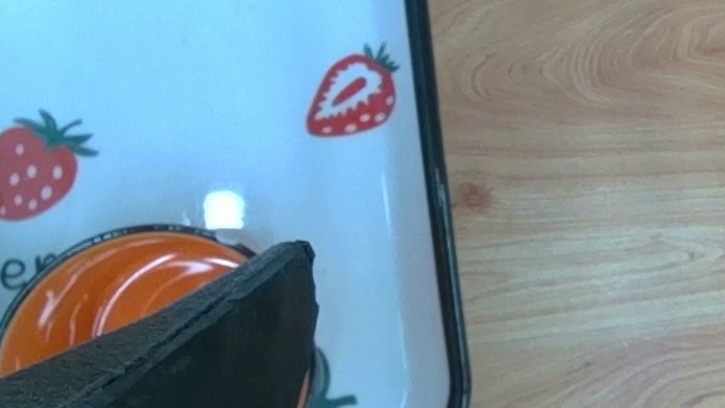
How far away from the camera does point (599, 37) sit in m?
0.39

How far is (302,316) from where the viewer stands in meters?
0.15

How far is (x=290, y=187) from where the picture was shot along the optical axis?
0.38m

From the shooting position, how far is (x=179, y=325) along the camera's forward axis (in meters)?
0.11

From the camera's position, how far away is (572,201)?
386 mm

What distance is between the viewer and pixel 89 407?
90 mm

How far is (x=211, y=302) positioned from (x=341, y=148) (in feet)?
0.86

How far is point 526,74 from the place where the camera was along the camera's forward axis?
38.7 centimetres

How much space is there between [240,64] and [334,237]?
7.8 cm

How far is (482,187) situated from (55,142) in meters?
0.16

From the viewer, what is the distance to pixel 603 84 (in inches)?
15.26

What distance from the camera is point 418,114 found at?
376 millimetres

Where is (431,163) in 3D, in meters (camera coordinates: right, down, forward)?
(0.028, -0.016, 0.372)

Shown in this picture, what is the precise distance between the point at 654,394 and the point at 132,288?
0.22 metres

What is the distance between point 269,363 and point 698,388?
0.994ft

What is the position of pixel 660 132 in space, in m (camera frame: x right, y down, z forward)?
(0.130, -0.031, 0.388)

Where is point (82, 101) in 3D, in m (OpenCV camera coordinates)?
(-0.102, -0.040, 0.378)

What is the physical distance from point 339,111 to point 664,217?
5.76 inches
